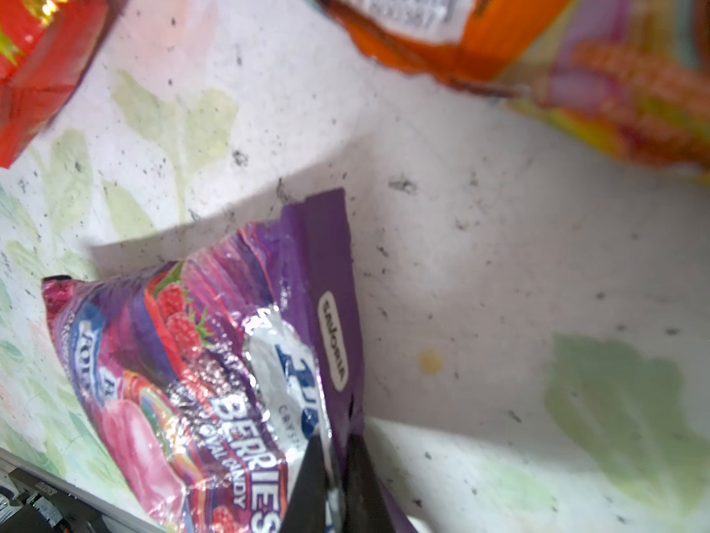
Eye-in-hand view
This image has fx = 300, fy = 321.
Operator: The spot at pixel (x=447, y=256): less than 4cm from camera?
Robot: No.
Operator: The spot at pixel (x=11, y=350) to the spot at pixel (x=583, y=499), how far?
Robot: 36.5cm.
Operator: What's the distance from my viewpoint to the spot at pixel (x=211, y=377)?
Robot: 8.7cm.
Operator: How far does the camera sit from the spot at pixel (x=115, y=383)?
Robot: 9.8cm.
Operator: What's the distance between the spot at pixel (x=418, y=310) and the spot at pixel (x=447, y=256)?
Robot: 1.7cm.
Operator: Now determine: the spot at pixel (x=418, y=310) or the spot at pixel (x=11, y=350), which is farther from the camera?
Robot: The spot at pixel (x=11, y=350).
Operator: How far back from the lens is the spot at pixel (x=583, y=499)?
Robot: 8.6cm.
